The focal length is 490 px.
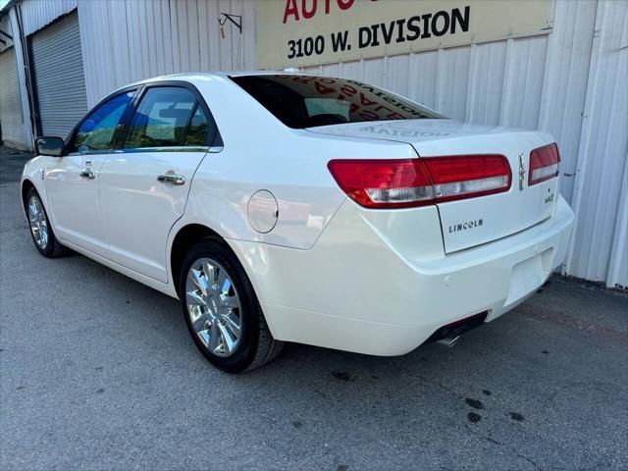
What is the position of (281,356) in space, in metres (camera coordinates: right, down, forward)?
(-0.20, 0.75, 3.02)

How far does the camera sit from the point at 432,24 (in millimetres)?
4883

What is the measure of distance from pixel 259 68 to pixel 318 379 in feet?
18.1

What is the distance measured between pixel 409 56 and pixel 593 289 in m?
2.90

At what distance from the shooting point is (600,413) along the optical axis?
8.11 feet

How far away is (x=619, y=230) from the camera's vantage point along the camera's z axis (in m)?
3.98

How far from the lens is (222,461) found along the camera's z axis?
7.01 feet

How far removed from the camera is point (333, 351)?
309 cm

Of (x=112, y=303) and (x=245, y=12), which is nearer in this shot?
(x=112, y=303)

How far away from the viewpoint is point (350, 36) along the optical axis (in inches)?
226

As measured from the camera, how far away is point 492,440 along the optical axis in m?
2.26

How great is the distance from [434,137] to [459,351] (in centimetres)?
153

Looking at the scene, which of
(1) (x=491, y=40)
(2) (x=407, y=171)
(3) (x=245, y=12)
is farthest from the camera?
(3) (x=245, y=12)

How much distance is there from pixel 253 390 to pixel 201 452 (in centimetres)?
53

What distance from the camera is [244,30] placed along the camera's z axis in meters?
7.37

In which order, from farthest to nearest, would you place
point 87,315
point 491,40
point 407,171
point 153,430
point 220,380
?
point 491,40 → point 87,315 → point 220,380 → point 153,430 → point 407,171

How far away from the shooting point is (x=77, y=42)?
1297 cm

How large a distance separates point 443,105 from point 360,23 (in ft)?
4.89

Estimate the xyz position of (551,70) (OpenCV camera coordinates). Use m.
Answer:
(2.01, -1.40, 4.15)

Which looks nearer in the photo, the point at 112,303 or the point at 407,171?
the point at 407,171

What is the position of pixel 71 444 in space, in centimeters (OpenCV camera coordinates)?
(-111, 95, 224)

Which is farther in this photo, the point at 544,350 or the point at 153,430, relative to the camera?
the point at 544,350

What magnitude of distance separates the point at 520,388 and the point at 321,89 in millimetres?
2072
